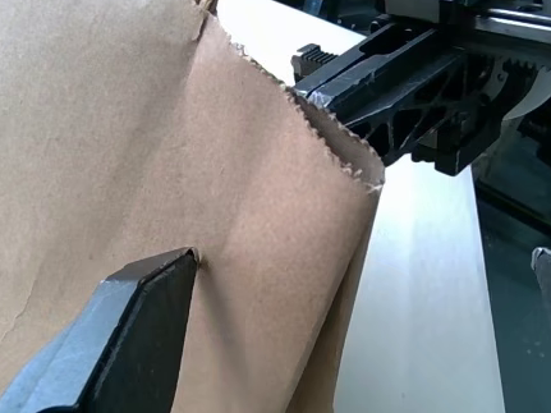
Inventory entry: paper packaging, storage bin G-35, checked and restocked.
<question>Which of the two, pixel x=444, y=253 or the bag wall located at x=111, y=150, is further from the camera? Answer in a sentence.</question>
<answer>The farther one is pixel x=444, y=253.</answer>
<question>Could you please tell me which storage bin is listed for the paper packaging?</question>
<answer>Bin G-35</answer>
<question>20 cm: is pixel x=403, y=122 farther than that from the camera?</question>
<answer>no</answer>
<question>Along the viewing direction, how far away is pixel x=436, y=302? Tell me briefly.</question>
<answer>Roughly 25.8 cm from the viewpoint.</answer>
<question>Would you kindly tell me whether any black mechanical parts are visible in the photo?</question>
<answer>Yes, there are.</answer>
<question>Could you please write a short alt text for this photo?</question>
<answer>A close-up of brown paper with a jagged edge beside black robotic gripper parts.</answer>
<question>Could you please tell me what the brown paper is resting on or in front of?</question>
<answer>The brown paper is in front of a white surface.</answer>
